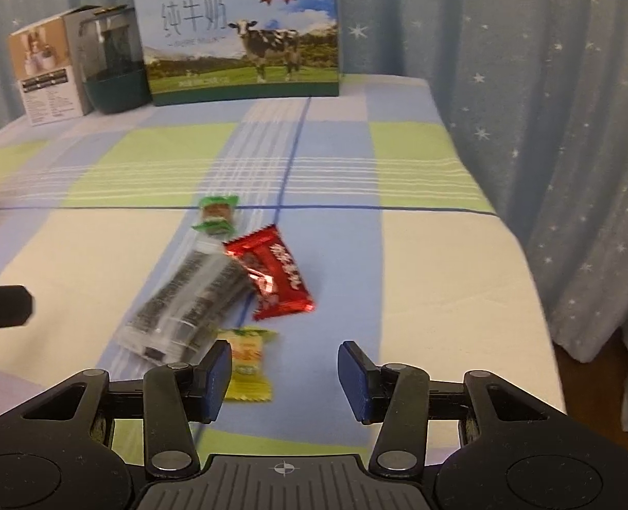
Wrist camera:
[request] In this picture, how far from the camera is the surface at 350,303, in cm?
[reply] around 21.2cm
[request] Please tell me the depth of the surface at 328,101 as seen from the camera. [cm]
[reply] around 46.2cm
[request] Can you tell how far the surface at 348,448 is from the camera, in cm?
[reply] around 14.8cm
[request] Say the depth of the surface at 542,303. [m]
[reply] around 0.993m
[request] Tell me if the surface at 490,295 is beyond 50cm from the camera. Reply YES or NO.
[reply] NO
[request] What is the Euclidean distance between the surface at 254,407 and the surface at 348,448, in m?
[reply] around 0.047m
